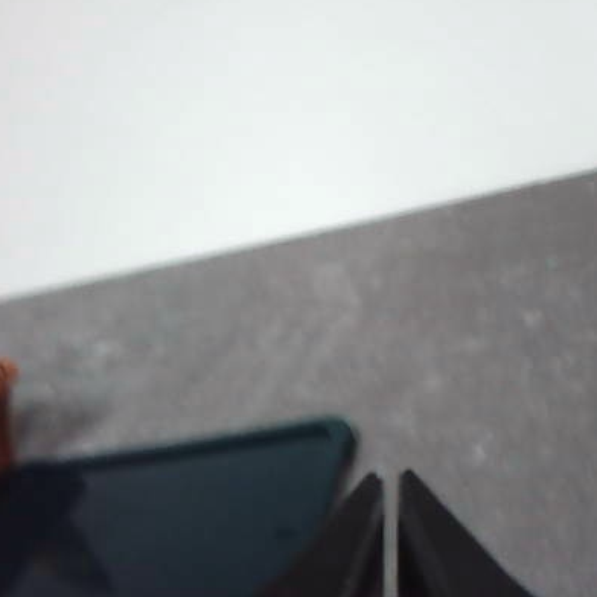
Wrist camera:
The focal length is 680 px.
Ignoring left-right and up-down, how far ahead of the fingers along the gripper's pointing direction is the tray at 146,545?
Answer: 0.200 m
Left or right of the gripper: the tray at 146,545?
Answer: left
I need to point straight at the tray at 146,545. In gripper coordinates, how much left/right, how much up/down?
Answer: left 0.129 m, then down 0.171 m
